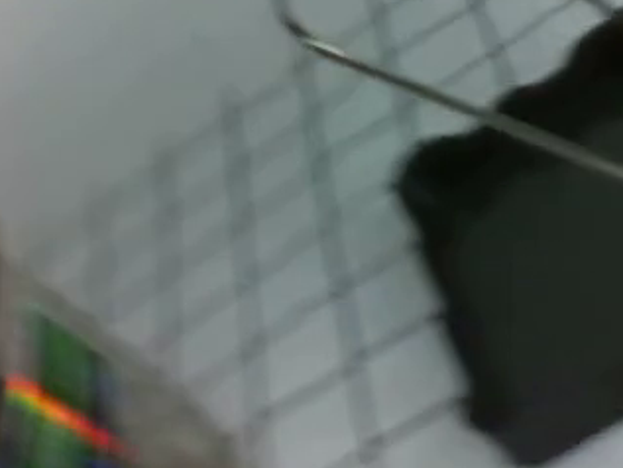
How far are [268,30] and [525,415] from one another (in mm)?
310

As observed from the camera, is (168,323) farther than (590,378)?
Yes

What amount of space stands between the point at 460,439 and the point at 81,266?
11.28 inches

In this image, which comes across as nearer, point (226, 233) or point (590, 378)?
point (590, 378)

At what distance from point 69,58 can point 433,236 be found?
241 mm

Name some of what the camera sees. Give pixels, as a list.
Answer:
- rack wires (517,48)

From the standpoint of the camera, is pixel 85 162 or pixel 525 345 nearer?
pixel 525 345

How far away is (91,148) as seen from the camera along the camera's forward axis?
0.644 metres

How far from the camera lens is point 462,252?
44.5cm

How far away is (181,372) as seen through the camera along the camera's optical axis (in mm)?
515

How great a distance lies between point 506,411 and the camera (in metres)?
0.387

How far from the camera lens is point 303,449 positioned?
1.440 ft

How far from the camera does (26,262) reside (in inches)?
25.82

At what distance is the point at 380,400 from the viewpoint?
1.400 ft

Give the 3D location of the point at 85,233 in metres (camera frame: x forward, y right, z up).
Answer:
(0.636, -0.119, 0.001)

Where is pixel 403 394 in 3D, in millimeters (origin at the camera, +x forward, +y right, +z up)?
(421, 33, -56)

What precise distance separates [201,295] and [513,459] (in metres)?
0.211

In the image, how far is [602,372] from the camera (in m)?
0.344
